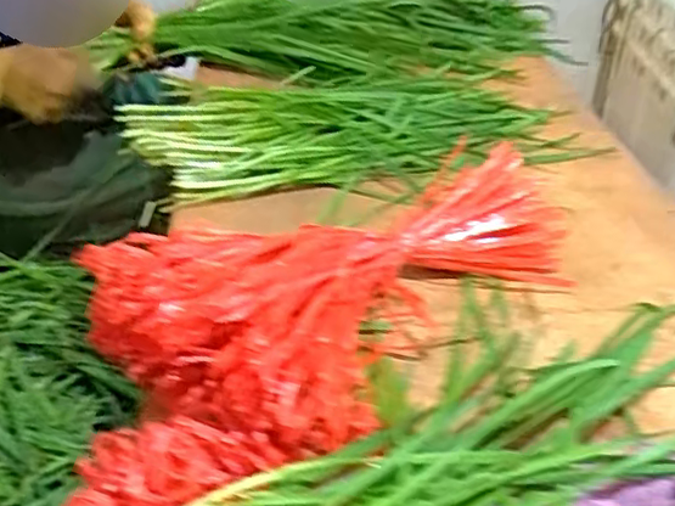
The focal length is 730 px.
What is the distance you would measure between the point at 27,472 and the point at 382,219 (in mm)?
414

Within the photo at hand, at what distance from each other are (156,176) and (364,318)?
1.757 ft

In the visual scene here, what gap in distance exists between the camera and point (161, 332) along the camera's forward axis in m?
0.389

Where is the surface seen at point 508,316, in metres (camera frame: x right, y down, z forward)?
(0.125, 0.046, 0.528)

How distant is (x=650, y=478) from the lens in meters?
0.371

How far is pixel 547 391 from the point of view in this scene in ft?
1.425

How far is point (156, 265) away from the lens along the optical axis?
429 millimetres

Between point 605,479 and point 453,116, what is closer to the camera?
point 605,479

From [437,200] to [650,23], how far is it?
62.49 inches

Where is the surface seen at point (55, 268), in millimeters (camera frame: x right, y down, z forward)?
(-335, 18, 880)

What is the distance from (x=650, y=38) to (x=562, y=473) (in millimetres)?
1757

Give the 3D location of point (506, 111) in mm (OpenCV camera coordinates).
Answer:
(185, -155, 798)

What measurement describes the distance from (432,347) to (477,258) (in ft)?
0.296

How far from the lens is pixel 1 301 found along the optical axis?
83.0 cm

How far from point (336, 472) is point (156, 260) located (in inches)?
6.60

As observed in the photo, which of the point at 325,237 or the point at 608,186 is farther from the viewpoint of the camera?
the point at 608,186

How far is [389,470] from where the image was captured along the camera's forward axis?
1.134 ft

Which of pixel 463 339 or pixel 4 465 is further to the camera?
pixel 4 465

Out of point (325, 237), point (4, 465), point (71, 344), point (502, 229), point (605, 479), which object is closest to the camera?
point (605, 479)

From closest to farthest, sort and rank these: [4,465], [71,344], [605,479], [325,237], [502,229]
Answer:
[605,479] < [325,237] < [502,229] < [4,465] < [71,344]

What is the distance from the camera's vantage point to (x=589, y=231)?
629 mm

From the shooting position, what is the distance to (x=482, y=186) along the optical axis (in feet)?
1.875

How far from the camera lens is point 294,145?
2.191 feet
